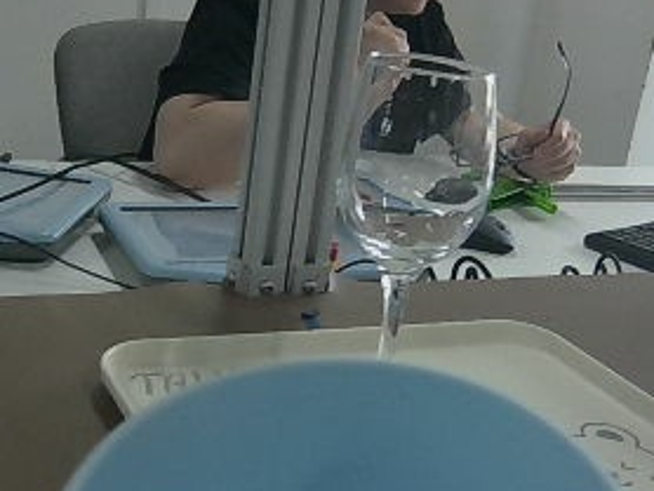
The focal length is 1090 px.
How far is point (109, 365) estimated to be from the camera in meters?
0.580

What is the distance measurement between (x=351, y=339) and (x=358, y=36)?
19.3 cm

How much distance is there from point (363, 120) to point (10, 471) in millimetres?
233

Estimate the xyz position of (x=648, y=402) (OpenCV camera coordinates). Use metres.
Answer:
(0.187, 0.092, 0.650)

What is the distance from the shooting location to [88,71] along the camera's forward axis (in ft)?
5.355

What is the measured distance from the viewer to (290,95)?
0.695 m

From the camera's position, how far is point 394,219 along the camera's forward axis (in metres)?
0.534

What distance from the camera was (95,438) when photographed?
0.533 metres

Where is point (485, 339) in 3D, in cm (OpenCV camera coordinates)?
(10.4, 6.2, 72.8)

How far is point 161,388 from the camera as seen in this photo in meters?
0.587

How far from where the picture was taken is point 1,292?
3.076 feet

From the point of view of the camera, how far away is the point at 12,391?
56.5 centimetres

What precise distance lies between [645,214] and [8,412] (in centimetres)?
115.9

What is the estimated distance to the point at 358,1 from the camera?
690mm

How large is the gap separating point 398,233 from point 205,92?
830 mm

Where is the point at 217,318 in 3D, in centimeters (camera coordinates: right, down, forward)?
(-6.9, 4.6, 69.0)
